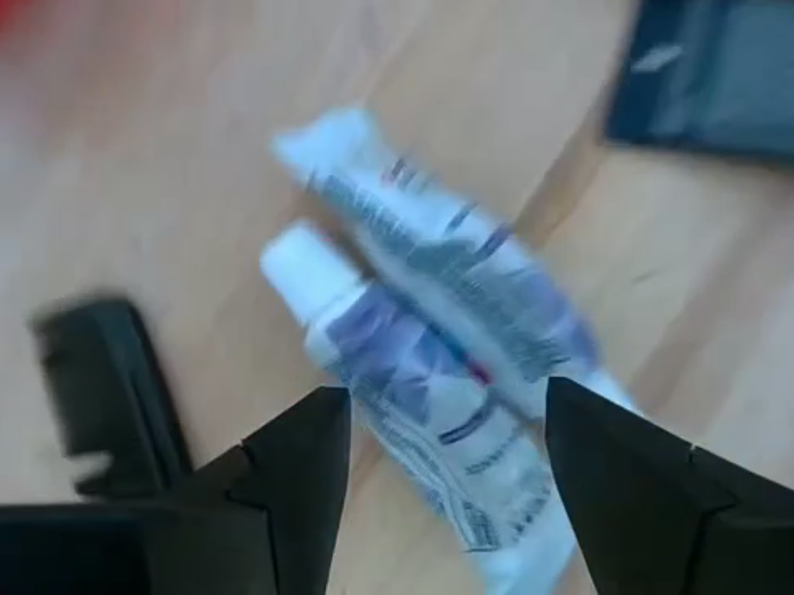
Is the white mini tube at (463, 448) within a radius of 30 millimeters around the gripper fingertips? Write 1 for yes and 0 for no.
1

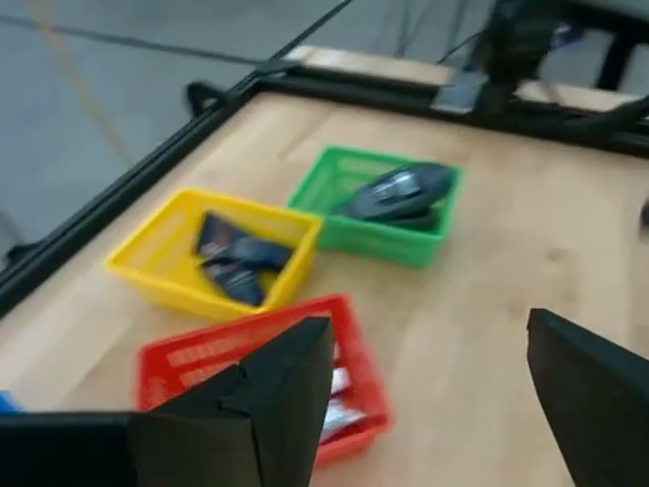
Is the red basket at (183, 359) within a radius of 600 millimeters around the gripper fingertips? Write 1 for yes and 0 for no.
1

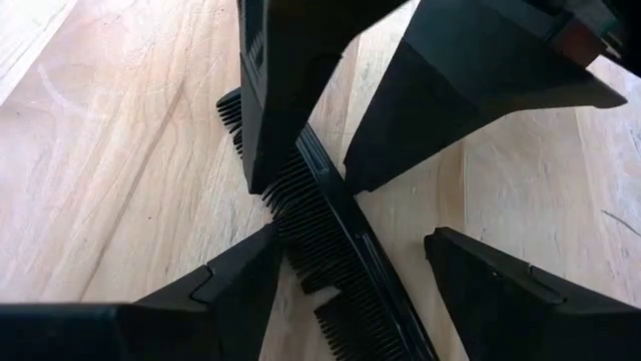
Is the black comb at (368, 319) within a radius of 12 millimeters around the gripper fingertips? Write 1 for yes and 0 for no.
0

